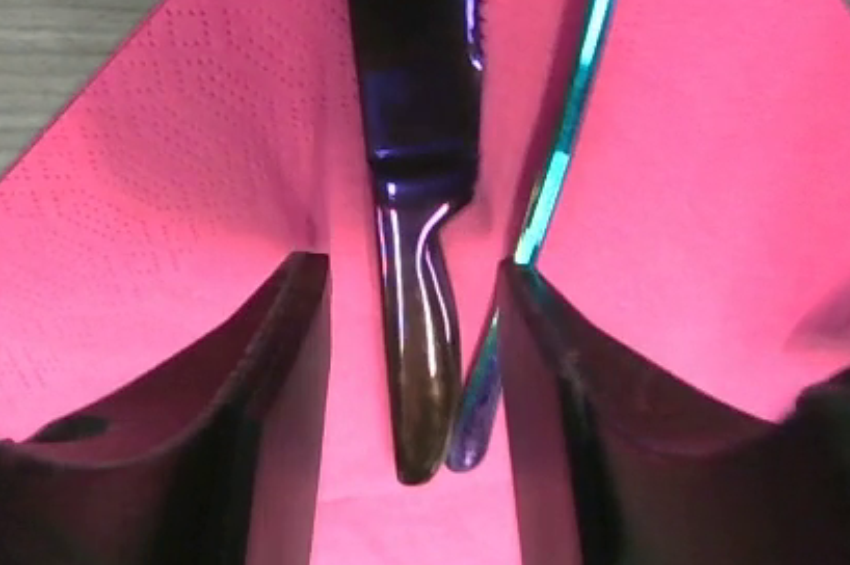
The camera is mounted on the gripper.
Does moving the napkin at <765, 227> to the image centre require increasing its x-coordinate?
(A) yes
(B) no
(B) no

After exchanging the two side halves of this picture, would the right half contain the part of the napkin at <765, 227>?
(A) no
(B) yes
(A) no

